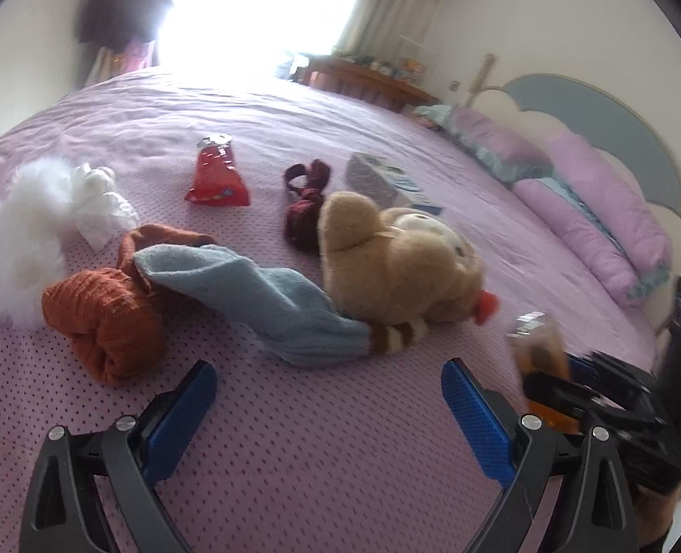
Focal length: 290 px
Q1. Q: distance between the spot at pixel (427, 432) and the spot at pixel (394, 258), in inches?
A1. Just about 4 inches.

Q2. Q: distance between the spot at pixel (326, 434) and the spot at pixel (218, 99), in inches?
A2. Just about 25 inches.

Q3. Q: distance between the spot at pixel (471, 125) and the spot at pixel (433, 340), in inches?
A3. Just about 53 inches.

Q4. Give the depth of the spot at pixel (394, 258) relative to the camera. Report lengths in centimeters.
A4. Somewhere near 13 centimeters.

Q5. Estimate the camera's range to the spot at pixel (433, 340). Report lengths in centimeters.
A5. Looks like 18 centimeters.

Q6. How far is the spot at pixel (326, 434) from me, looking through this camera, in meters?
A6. Estimated at 0.11 meters.

